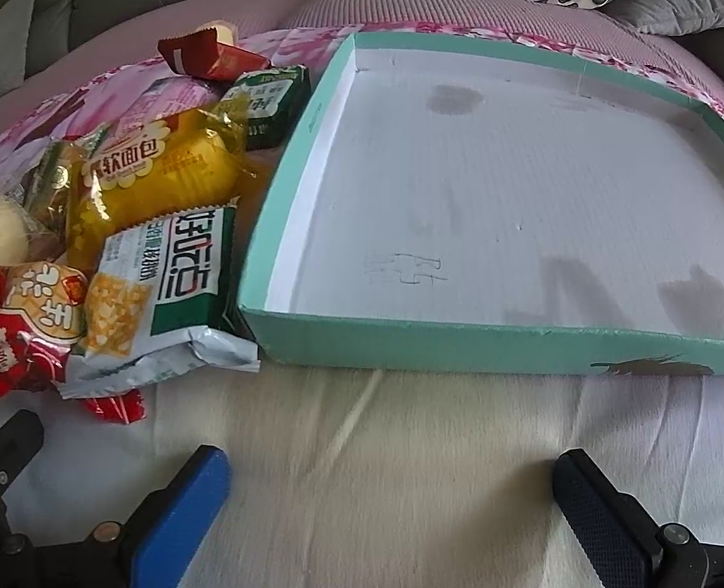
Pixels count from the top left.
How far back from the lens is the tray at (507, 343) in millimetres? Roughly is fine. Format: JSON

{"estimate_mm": 95}

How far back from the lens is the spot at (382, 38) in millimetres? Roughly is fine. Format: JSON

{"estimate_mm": 228}

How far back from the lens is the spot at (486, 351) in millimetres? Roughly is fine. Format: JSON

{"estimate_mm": 100}

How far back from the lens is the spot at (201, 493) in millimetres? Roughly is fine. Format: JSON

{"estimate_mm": 85}

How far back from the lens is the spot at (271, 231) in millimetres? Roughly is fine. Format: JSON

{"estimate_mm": 122}

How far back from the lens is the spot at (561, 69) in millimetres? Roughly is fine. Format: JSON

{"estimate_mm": 222}

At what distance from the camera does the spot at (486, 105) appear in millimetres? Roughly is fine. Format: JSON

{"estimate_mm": 211}

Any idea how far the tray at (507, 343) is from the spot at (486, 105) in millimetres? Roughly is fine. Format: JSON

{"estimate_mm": 179}

